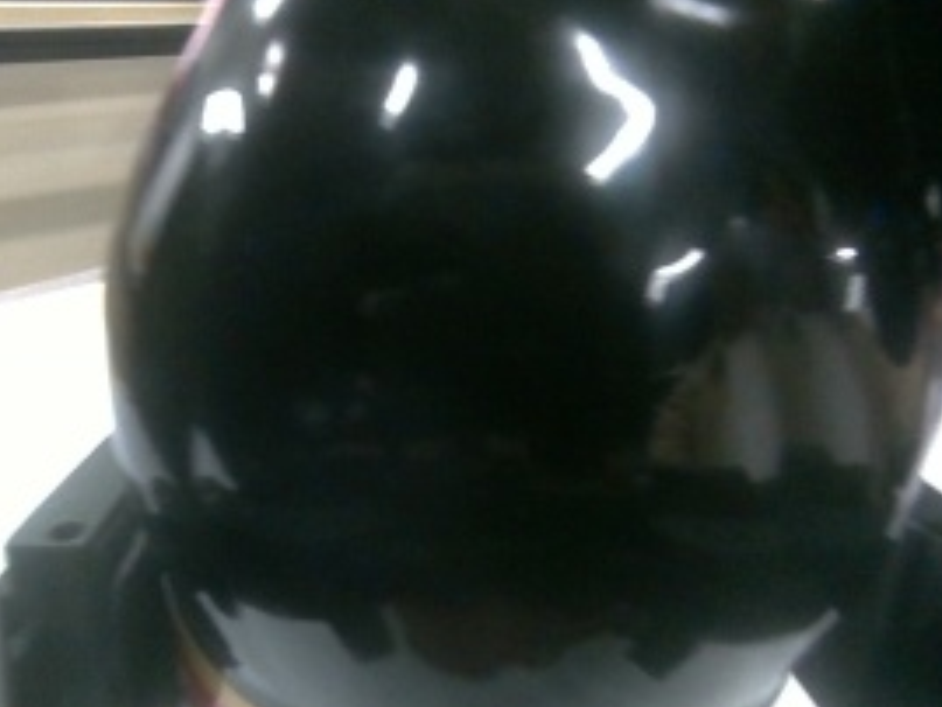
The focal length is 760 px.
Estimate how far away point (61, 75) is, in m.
1.37
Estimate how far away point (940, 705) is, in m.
0.07
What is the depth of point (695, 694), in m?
0.06
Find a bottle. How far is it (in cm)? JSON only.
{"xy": [534, 299], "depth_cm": 4.9}
